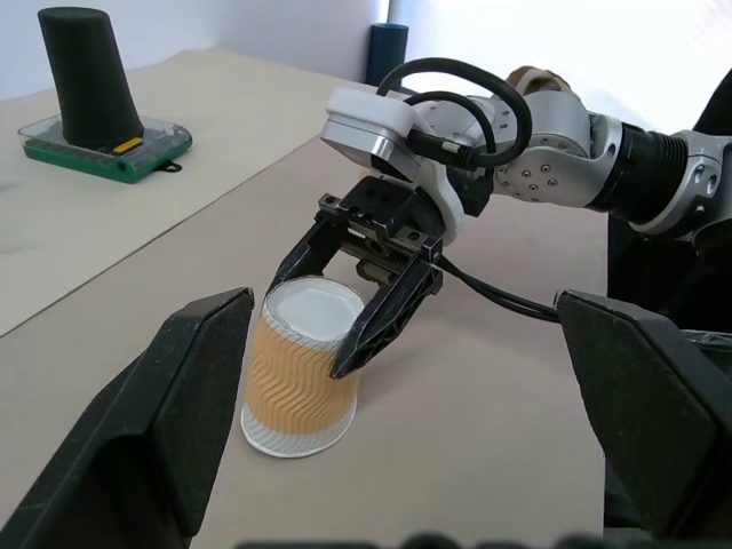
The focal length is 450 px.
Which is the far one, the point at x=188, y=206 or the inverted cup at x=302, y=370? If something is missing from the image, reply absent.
the point at x=188, y=206
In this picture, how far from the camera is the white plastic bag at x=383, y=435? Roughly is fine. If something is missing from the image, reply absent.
absent
